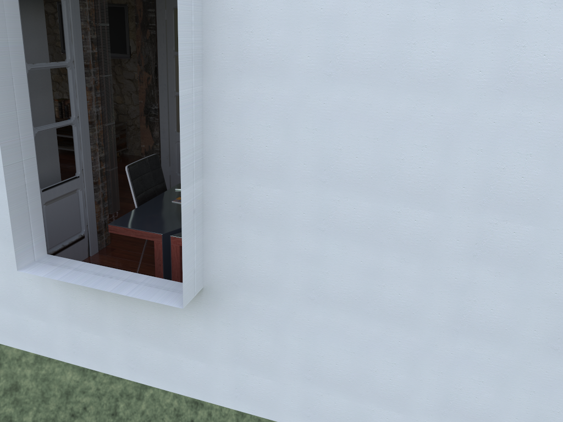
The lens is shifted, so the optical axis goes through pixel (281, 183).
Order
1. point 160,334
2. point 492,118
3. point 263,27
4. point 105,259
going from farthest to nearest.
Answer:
point 105,259 > point 160,334 > point 263,27 > point 492,118

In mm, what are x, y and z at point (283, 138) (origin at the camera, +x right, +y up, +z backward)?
(11, 194, -2073)

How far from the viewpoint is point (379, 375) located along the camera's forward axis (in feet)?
7.43

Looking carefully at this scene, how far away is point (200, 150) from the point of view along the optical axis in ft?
7.17

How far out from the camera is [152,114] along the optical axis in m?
5.55

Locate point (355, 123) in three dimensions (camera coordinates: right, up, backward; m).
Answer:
(0.30, 0.24, -1.96)

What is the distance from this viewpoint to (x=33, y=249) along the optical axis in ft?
8.47

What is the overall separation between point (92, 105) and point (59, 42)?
3878 mm

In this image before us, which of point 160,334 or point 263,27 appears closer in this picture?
point 263,27

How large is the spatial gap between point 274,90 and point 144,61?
3805mm

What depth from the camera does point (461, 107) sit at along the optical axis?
1.83 meters

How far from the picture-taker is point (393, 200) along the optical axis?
2.01m

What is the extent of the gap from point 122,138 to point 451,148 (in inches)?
234

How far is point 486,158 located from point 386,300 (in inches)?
29.4

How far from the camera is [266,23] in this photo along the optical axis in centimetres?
196

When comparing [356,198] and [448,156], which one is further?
[356,198]

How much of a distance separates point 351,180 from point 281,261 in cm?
52

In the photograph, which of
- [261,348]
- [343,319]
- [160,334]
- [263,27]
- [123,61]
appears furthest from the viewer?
[123,61]

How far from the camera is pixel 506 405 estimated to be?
6.94ft

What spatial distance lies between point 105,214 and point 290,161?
8.84 ft

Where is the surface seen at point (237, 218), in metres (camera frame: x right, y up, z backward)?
(-0.20, -0.16, -2.25)

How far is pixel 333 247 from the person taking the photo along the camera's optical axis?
2.15 meters

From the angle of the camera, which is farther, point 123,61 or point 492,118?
point 123,61
